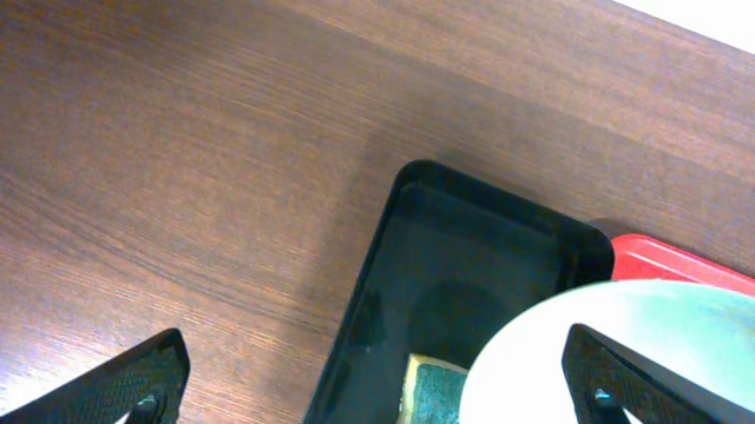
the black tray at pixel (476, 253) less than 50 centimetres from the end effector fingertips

Yes.

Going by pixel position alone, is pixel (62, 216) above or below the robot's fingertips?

Above.

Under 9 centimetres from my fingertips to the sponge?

No.

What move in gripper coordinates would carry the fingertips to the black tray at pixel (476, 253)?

Right: 8.5 centimetres; down: 10.7 centimetres; forward: 21.3 centimetres.

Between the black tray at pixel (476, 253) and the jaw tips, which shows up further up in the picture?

The black tray at pixel (476, 253).

